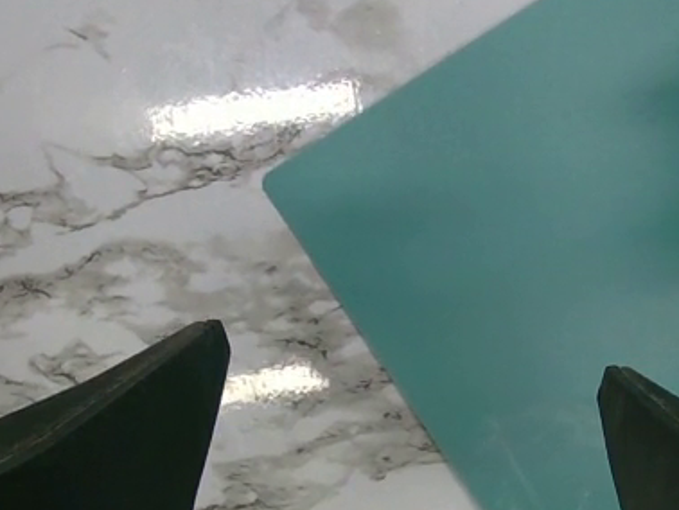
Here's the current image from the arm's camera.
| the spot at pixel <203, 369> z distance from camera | 5.7 in |
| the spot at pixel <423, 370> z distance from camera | 12.6 in |
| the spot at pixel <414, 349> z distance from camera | 12.6 in |
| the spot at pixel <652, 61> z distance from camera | 12.1 in |
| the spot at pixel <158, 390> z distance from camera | 4.8 in |
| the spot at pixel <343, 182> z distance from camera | 12.1 in |
